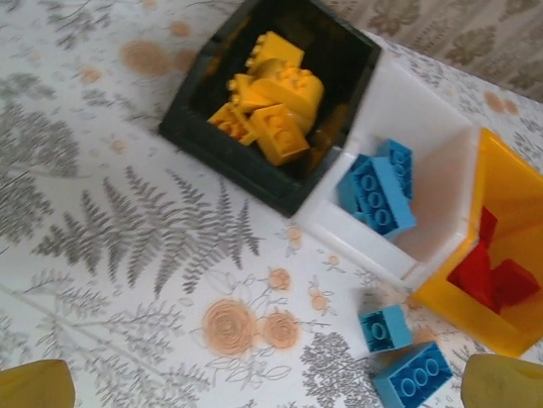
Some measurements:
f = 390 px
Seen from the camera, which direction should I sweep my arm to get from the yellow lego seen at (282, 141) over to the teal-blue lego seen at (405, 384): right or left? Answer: right
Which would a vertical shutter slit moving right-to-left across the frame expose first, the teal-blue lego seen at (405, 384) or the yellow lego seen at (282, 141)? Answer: the teal-blue lego
